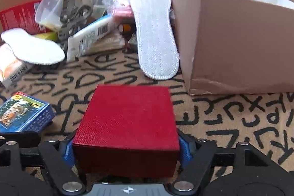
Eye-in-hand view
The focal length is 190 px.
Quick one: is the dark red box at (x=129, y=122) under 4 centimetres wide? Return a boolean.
False
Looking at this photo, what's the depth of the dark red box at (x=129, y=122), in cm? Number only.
12.0
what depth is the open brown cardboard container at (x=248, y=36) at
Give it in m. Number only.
0.161
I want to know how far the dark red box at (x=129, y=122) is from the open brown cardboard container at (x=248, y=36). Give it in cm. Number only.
14.7
